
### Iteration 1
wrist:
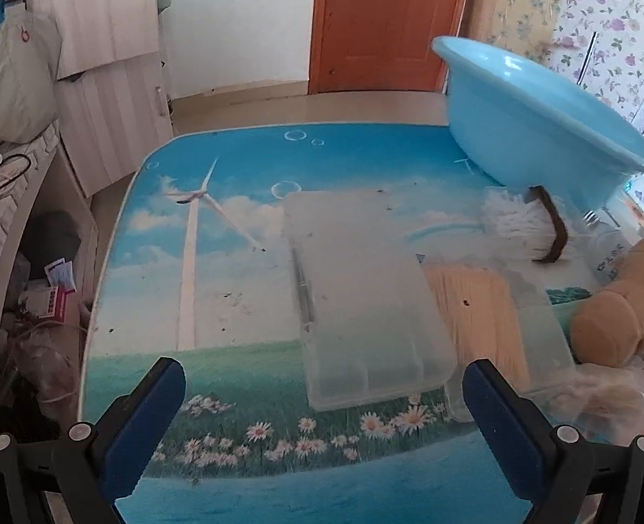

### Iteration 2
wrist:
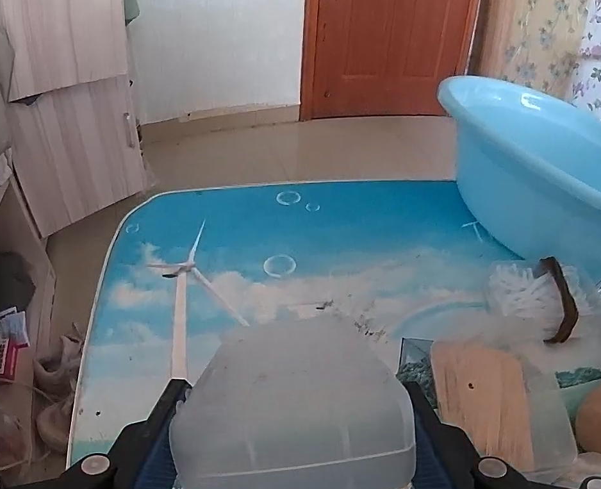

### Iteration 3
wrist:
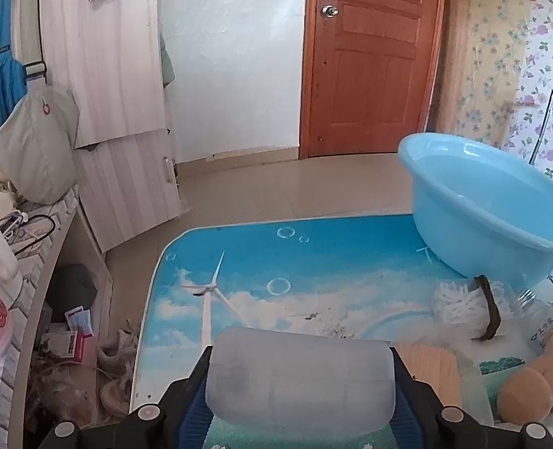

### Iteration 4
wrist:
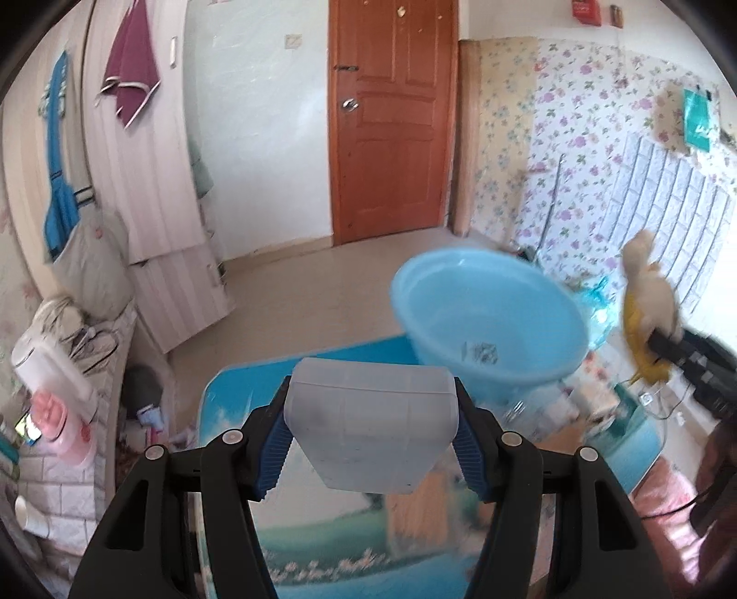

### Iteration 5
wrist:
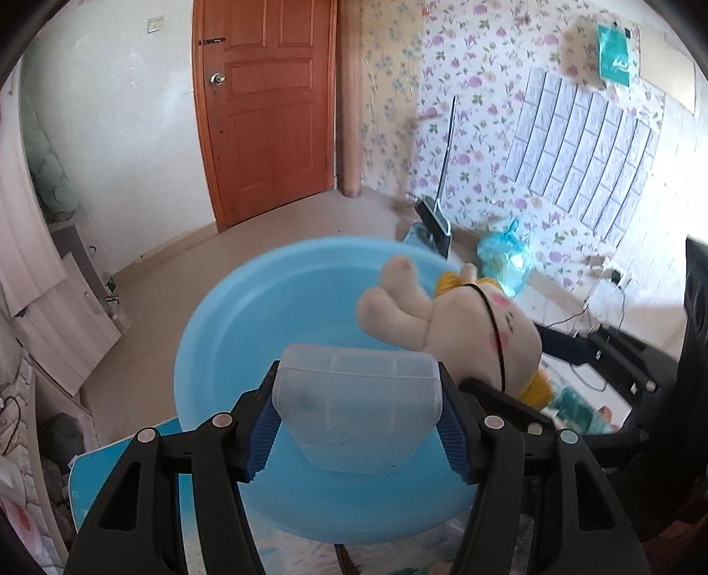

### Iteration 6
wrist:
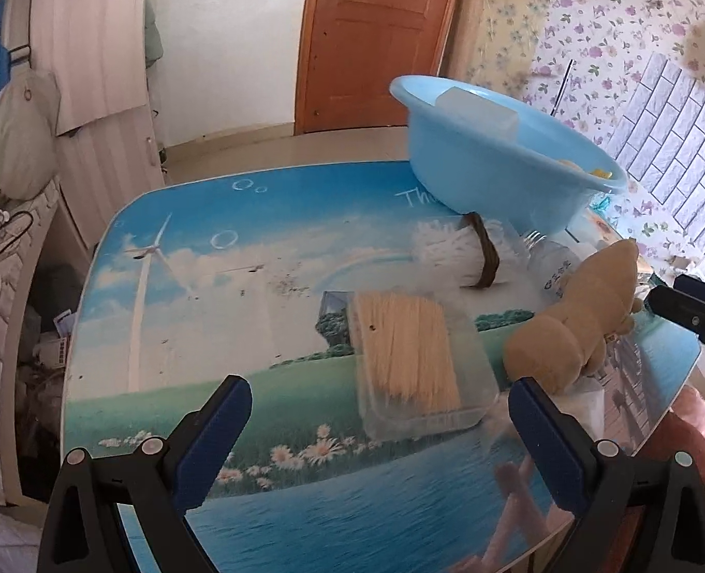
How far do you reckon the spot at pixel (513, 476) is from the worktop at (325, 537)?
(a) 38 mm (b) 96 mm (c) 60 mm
(b) 96 mm

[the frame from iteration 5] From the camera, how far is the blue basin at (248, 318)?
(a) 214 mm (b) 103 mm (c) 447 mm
(a) 214 mm

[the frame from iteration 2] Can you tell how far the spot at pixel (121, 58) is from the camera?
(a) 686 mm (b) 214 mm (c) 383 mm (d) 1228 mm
(a) 686 mm

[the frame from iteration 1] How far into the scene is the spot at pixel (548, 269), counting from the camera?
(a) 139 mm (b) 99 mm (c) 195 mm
(c) 195 mm

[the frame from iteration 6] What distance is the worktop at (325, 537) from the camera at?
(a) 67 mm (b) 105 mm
(b) 105 mm

